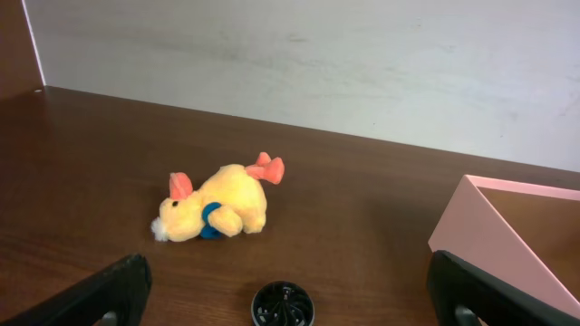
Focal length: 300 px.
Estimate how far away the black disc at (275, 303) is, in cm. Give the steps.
Physical size ~ 5.0 cm
Edge pixels: (252, 303), (312, 303)
Apparent size = 312 - 252 = 60 px
Distance from the camera = focal length * physical size / apparent size = 300 * 5.0 / 60 = 25.0 cm
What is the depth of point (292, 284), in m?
0.254
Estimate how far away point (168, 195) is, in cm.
37.3
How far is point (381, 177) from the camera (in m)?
0.490
